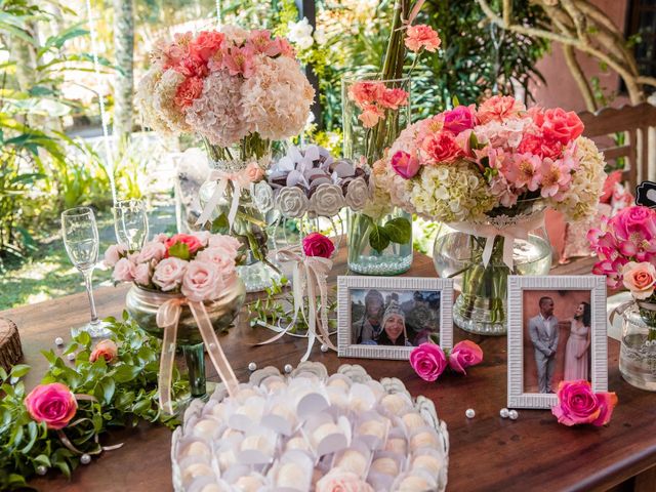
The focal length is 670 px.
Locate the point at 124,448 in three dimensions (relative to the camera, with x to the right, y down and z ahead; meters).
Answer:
(-0.33, 0.33, 1.08)

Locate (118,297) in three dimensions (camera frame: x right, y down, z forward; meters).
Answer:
(-0.52, 0.13, 1.67)

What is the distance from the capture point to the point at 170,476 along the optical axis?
3.34ft

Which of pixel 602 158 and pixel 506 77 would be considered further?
pixel 506 77

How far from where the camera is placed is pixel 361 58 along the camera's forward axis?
170 inches

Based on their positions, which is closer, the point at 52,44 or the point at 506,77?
the point at 52,44

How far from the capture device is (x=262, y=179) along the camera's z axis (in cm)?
138

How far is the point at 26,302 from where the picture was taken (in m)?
3.44

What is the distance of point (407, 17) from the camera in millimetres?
1518

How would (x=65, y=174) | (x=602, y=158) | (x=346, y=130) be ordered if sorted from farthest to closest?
(x=65, y=174) → (x=346, y=130) → (x=602, y=158)

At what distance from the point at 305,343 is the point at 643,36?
3743mm

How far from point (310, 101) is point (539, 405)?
0.82 m

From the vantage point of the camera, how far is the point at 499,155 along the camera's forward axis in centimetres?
117

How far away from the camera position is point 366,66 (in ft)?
13.2

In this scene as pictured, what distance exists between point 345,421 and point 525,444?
1.19 feet

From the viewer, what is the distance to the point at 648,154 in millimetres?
2650

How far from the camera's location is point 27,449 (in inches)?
39.8

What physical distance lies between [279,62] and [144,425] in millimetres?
788

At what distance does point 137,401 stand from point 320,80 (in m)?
2.91

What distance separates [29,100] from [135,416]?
105 inches

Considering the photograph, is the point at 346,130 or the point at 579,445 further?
the point at 346,130

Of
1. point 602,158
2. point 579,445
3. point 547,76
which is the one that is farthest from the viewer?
point 547,76

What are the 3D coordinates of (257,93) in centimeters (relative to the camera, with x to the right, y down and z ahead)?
(-14, -31, 135)
